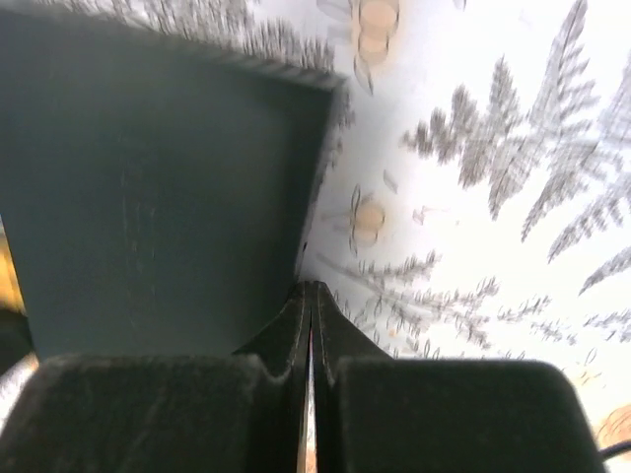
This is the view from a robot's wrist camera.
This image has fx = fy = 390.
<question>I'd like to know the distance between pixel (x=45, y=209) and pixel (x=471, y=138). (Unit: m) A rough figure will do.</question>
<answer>Looks like 0.14 meters.</answer>
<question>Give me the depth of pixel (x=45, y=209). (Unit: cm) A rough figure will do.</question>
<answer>Roughly 13 centimeters.</answer>
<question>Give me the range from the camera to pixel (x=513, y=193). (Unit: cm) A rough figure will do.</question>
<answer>That's 12 centimeters.</answer>
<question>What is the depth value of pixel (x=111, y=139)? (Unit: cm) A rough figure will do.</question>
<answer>Around 12 centimeters.</answer>
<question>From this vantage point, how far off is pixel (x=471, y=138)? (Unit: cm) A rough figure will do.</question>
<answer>Looks like 11 centimeters.</answer>
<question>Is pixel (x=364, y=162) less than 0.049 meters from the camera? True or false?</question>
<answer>false</answer>
